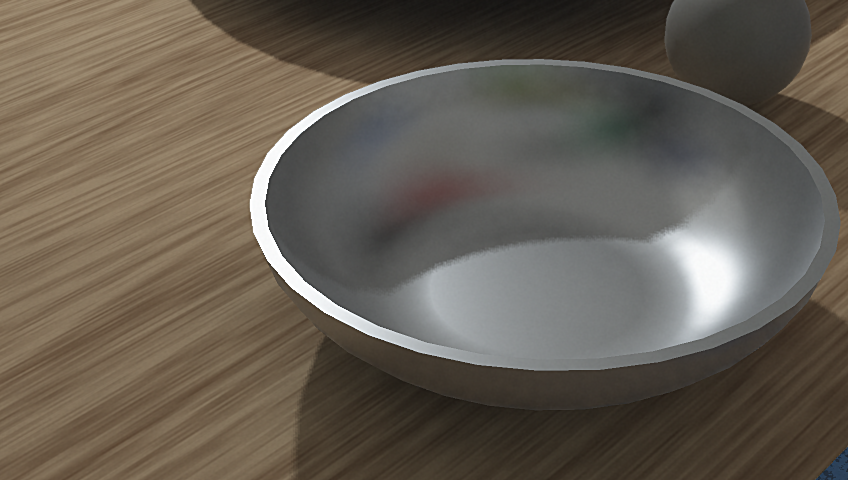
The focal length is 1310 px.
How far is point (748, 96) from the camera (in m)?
0.346
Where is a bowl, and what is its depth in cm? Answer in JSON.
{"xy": [544, 230], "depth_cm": 30.3}
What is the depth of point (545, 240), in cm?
30.0
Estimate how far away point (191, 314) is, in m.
0.285
